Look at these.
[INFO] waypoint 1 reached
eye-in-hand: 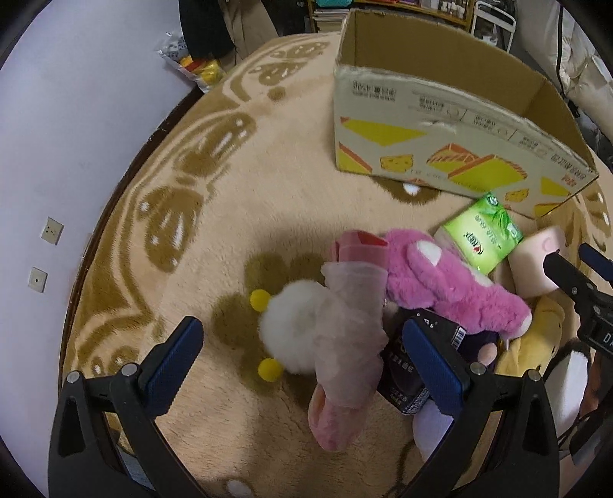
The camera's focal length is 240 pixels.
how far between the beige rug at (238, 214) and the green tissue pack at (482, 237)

about 20.7 centimetres

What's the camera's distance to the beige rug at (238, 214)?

about 20.6 centimetres

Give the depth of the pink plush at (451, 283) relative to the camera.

about 11.3 centimetres

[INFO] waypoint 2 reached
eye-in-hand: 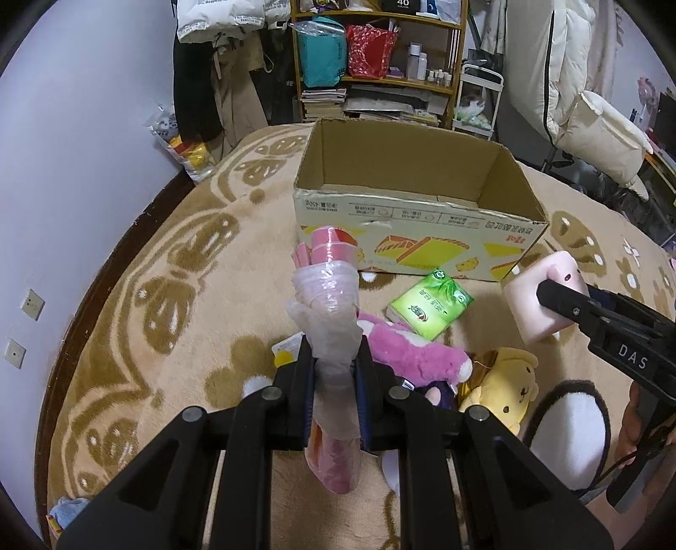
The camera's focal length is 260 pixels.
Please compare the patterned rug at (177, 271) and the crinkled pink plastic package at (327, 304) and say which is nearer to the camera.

the crinkled pink plastic package

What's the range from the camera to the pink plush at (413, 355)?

about 18.2 centimetres

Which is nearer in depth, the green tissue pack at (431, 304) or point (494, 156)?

the green tissue pack at (431, 304)

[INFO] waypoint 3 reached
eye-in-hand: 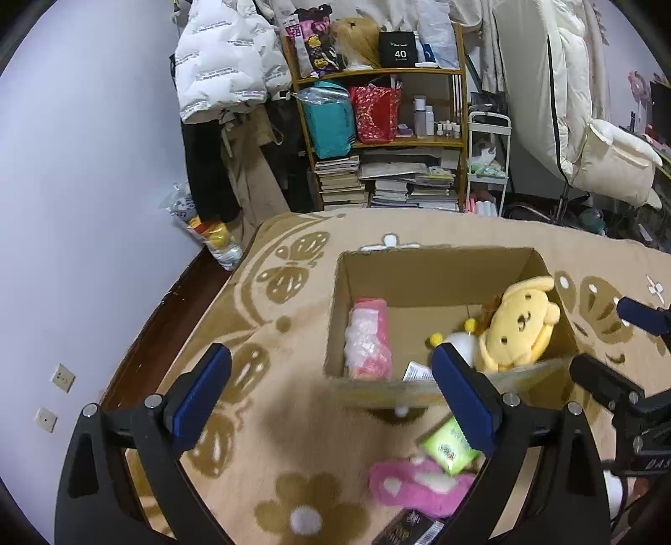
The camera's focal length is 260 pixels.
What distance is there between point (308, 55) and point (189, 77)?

about 46.5 centimetres

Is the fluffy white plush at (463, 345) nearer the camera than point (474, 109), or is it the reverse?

the fluffy white plush at (463, 345)

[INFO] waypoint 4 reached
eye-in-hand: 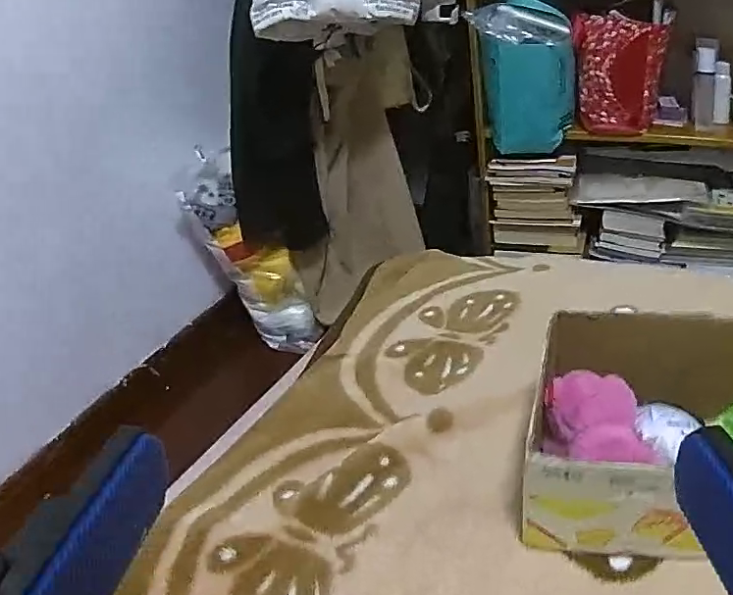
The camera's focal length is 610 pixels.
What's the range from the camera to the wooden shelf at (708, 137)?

about 108.3 centimetres

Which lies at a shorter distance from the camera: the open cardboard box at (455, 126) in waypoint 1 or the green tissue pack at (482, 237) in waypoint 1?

the open cardboard box

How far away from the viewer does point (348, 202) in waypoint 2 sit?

about 19.6 centimetres

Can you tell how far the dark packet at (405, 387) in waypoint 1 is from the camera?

about 11.3 centimetres

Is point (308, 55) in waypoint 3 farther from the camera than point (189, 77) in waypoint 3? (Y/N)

Y

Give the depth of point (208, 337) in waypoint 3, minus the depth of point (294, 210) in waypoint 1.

18.4 centimetres

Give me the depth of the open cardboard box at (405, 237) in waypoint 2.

about 22.7 centimetres

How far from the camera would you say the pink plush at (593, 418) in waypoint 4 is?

about 38.1 centimetres

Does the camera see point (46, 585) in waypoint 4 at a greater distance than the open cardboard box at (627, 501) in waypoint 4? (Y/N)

N

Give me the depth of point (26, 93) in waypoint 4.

about 94.8 centimetres

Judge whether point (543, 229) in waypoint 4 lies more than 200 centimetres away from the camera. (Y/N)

N

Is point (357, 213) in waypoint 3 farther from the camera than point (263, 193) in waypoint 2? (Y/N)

Y

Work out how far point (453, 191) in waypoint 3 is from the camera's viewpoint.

about 107.6 centimetres

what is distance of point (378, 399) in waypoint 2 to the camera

about 7.7 centimetres

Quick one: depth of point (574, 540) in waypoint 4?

about 37.1 centimetres

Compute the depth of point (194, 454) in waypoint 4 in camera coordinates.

about 121.5 centimetres

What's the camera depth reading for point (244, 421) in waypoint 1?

about 14.6 centimetres

